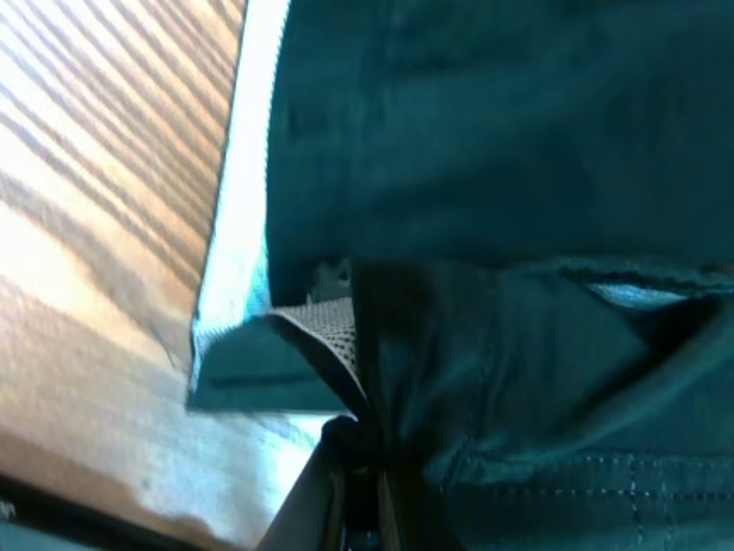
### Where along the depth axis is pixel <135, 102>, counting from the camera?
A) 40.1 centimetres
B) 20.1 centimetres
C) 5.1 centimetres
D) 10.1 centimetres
B)

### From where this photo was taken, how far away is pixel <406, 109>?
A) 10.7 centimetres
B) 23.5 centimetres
B)

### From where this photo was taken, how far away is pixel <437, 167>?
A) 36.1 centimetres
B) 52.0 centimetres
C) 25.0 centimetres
C)

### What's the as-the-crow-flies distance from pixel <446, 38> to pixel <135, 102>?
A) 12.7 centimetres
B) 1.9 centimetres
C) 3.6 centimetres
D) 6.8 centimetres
A)

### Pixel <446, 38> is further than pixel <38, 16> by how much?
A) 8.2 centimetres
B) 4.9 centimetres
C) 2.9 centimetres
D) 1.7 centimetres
B)

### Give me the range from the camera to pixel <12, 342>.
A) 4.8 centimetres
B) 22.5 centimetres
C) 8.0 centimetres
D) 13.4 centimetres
B)

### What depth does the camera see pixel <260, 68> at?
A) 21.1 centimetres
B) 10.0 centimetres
A)

